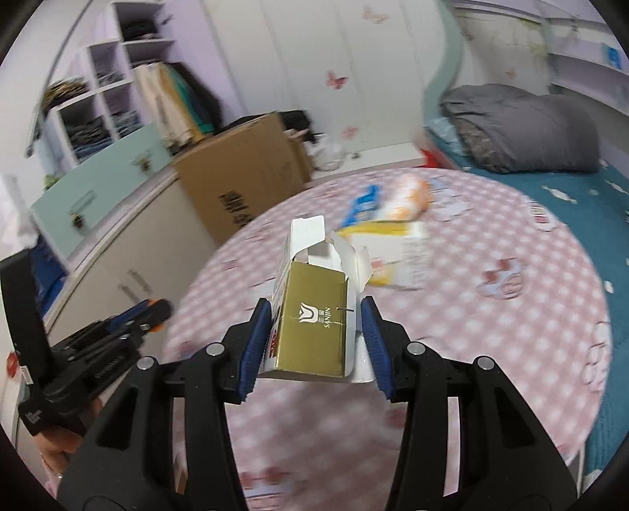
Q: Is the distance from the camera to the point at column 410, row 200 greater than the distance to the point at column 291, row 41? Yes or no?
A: No
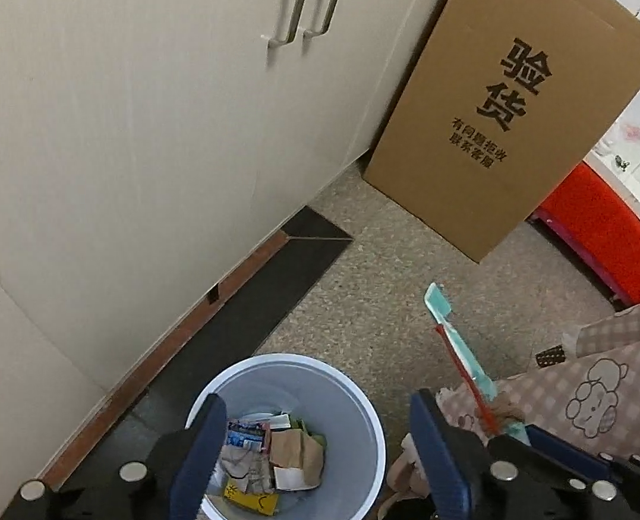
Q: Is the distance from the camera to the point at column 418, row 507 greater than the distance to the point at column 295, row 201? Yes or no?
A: No
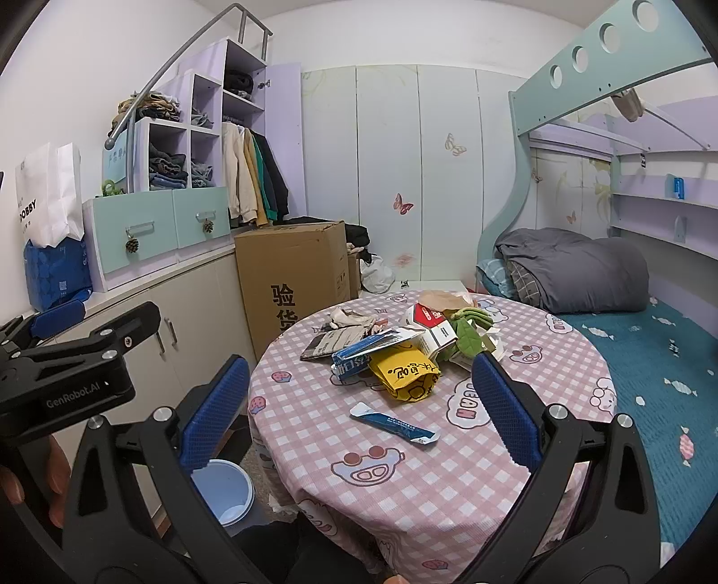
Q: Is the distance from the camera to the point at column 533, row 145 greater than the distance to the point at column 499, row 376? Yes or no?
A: Yes
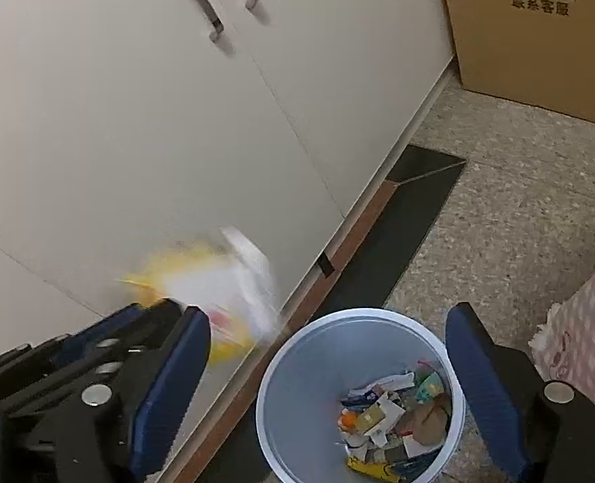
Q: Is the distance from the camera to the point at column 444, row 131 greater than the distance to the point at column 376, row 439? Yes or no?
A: Yes
